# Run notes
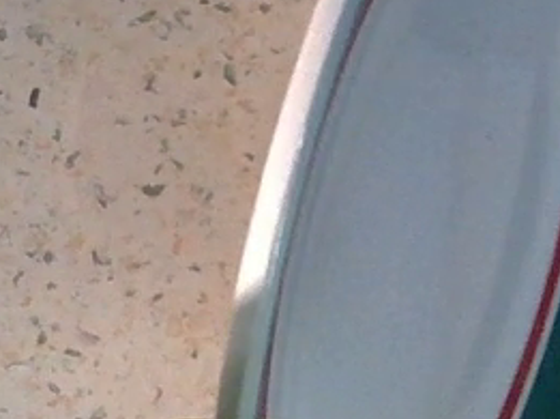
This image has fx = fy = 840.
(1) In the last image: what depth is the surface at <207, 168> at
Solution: approx. 15.7 cm
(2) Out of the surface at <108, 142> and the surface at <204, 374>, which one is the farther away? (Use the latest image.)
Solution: the surface at <204, 374>
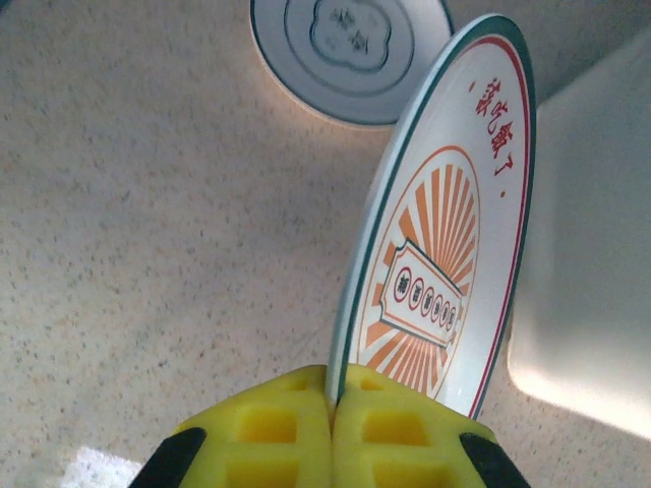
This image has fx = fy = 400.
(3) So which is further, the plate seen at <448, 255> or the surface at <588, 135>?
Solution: the surface at <588, 135>
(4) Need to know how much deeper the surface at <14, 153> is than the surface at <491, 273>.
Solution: approx. 7.0 cm
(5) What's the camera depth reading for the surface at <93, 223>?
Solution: approx. 26.9 cm
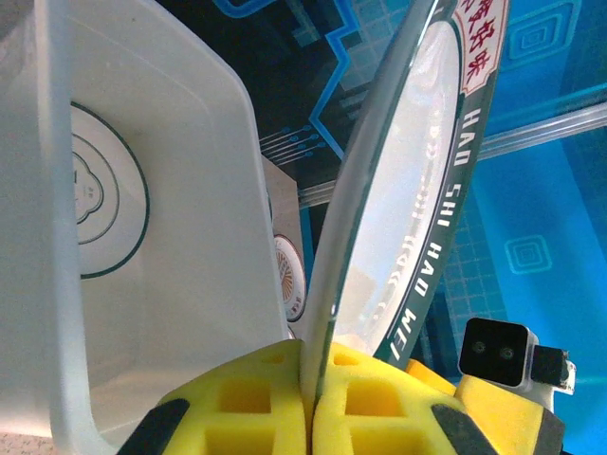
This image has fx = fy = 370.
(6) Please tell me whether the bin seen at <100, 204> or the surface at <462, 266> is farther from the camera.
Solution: the surface at <462, 266>
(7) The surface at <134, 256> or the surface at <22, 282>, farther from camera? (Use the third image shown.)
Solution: the surface at <134, 256>
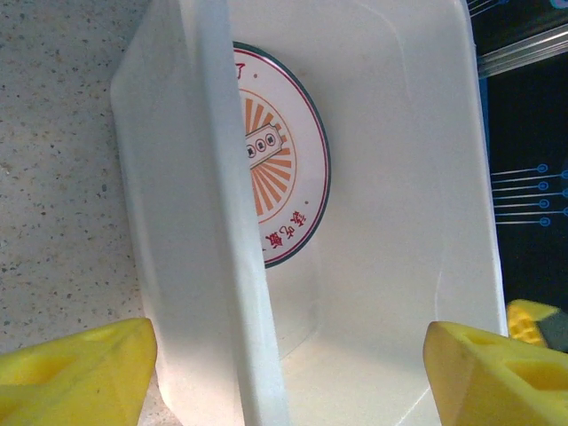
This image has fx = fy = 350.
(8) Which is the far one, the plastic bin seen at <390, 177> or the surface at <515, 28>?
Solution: the surface at <515, 28>
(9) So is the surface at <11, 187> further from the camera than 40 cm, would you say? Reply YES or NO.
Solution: NO
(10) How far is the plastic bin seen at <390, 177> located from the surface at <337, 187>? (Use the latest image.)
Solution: approx. 5.7 cm
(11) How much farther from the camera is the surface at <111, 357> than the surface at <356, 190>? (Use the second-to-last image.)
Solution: approx. 31.9 cm
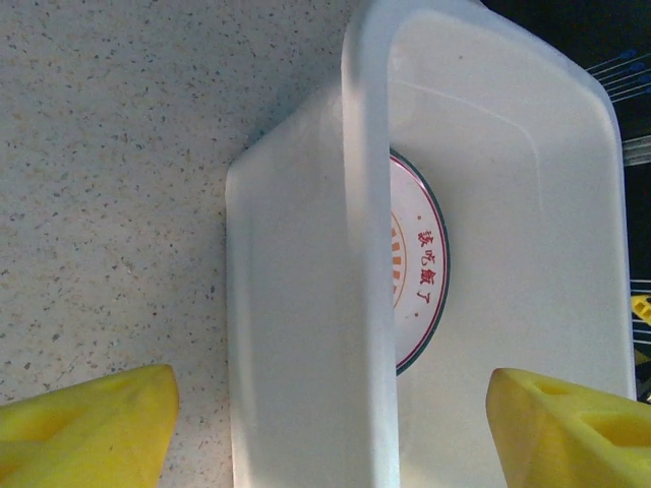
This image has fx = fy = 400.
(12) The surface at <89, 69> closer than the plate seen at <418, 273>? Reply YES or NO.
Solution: YES
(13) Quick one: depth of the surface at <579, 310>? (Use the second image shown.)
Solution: approx. 26.7 cm
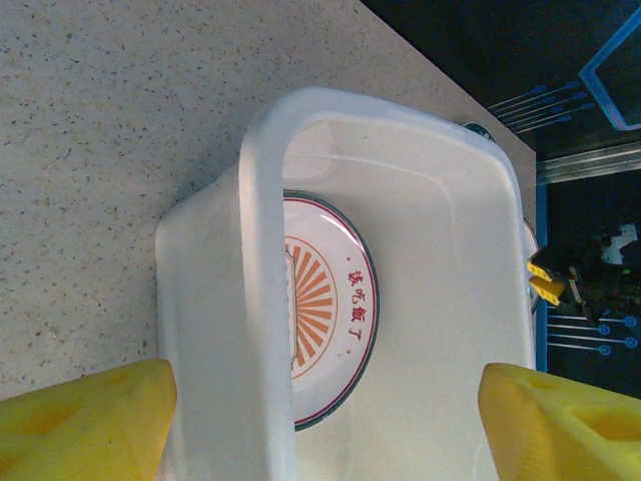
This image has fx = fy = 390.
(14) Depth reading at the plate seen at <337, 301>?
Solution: approx. 34.6 cm
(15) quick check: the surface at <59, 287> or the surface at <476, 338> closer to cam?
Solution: the surface at <59, 287>
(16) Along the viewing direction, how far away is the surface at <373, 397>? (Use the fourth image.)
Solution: approx. 27.8 cm
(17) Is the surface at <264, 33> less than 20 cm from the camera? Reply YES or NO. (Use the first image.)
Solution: YES
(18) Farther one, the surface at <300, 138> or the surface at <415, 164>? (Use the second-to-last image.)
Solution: the surface at <415, 164>
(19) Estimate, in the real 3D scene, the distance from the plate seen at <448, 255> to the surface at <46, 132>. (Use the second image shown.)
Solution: approx. 27.9 cm
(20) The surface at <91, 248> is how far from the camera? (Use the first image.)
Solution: approx. 15.0 cm
